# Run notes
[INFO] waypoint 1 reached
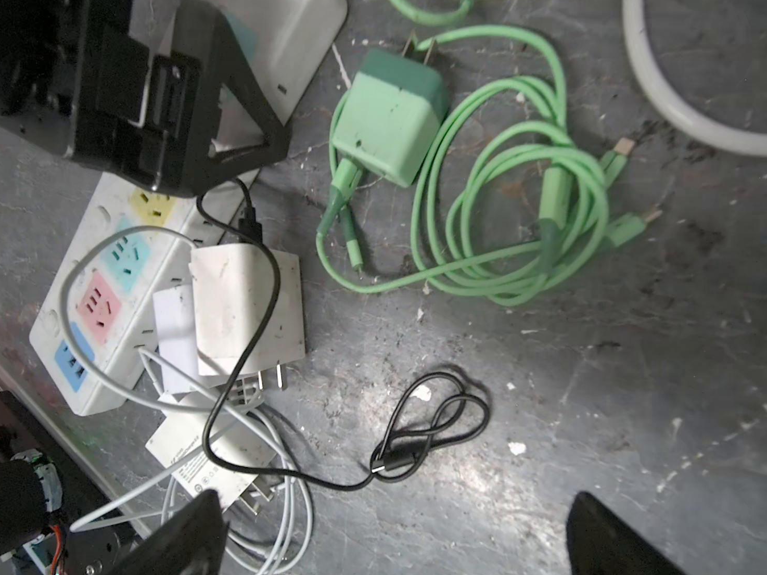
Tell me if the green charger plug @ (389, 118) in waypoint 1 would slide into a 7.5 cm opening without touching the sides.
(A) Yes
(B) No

(A) Yes

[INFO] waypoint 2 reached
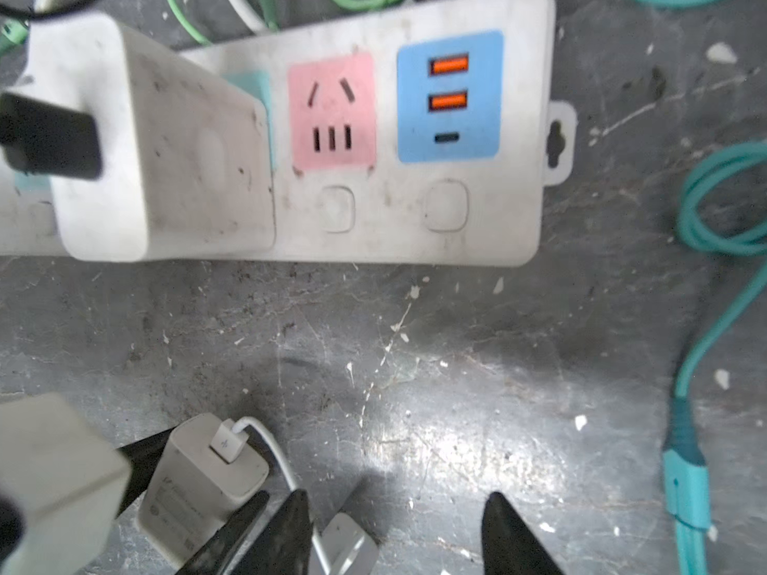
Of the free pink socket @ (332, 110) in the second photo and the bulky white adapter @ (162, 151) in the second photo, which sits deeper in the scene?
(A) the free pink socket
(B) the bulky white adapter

(A) the free pink socket

